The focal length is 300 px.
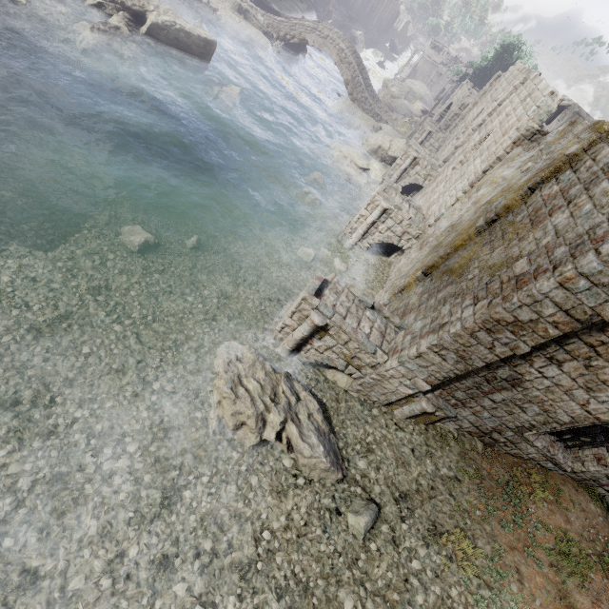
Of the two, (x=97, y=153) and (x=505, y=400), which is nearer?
(x=505, y=400)

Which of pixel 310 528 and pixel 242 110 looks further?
pixel 242 110

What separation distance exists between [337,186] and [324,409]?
17542 millimetres

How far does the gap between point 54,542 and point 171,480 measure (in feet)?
7.53

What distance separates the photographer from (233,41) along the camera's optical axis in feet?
98.8

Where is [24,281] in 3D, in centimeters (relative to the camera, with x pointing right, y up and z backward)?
(-841, 70, -913)

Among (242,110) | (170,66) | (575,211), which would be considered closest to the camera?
(575,211)

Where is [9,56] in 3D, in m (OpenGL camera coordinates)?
(-13.14, 11.03, -13.55)

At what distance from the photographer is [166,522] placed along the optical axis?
22.9ft

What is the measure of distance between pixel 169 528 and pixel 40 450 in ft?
11.4

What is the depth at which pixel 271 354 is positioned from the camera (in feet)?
36.3

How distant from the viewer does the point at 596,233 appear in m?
5.88

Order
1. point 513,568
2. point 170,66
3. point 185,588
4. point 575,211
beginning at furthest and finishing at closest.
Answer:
point 170,66 → point 513,568 → point 575,211 → point 185,588

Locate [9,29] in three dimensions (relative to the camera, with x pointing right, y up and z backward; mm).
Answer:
(-13639, 12713, -14102)

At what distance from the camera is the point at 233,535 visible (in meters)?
7.23

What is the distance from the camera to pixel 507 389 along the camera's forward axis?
8.49 m

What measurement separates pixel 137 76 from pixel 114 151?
26.0ft

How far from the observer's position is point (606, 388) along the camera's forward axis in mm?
7297

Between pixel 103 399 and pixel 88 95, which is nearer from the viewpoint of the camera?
pixel 103 399

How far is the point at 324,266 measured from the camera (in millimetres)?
15938

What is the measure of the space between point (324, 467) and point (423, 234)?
41.2 feet

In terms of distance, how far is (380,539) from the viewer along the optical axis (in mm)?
7930

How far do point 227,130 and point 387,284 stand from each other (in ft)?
51.1
